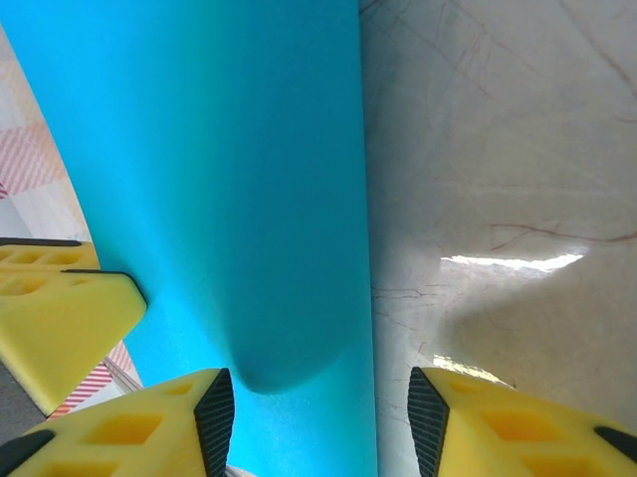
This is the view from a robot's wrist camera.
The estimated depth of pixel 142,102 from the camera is eighty-two millimetres.
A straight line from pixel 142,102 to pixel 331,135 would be forty-one millimetres long.
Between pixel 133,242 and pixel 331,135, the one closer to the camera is pixel 331,135.
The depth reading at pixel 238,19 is sixty-eight millimetres.
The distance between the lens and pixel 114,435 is sixty-nine millimetres.
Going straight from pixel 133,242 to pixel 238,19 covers sixty-six millimetres.
